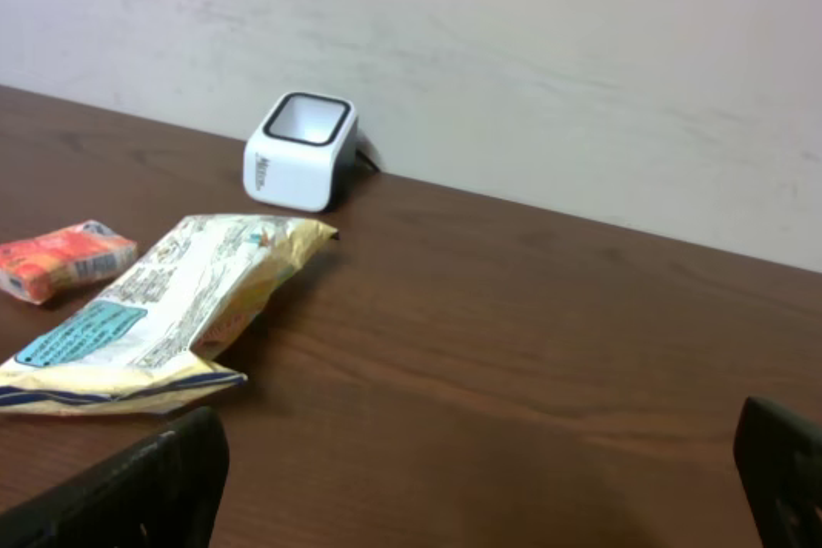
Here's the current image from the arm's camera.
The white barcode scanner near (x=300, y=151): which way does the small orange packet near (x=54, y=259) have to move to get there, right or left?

Right.

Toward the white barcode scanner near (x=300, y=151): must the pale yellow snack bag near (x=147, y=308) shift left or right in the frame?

Right.

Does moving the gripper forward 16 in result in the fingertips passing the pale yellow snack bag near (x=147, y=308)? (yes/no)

Yes.

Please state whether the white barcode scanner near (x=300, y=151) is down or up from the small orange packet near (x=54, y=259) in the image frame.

Up.

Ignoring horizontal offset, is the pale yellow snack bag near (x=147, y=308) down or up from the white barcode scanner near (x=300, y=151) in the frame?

Down.

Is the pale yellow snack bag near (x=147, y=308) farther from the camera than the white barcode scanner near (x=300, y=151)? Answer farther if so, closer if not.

Closer.

